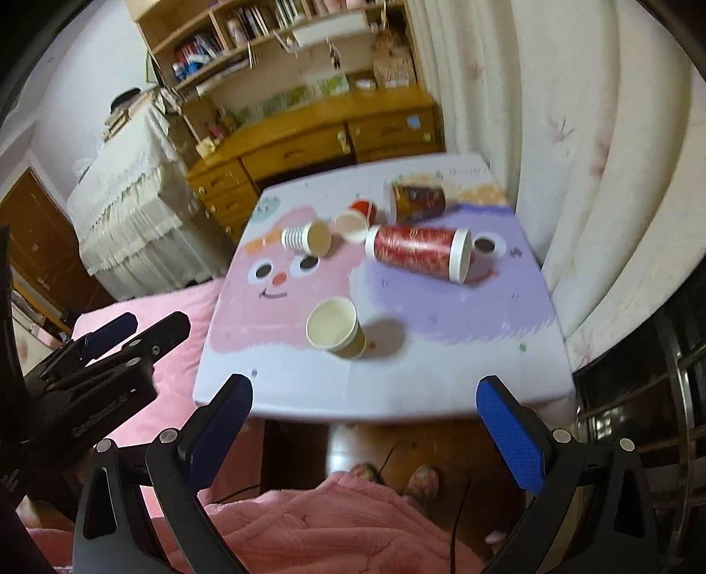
**Question:** Find a small red cup and give the pixel.
**Answer:** (x=355, y=219)

**Question:** How far off is the point at (x=491, y=200) from whoever took this picture? Give it in mm. Tell me briefly.
**Answer:** About 574 millimeters.

**Question:** Work out which of the table at pixel (x=441, y=380) and the point at (x=311, y=199) is closer to the camera. Tell me briefly.
**Answer:** Should be the table at pixel (x=441, y=380).

